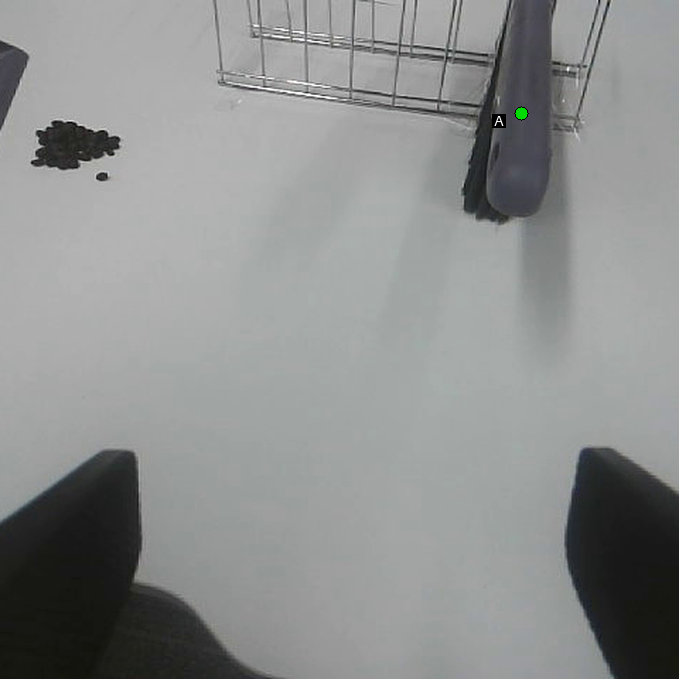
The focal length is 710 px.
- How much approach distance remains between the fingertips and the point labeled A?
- ~250 millimetres
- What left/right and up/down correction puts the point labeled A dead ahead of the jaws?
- right by 85 millimetres / up by 41 millimetres
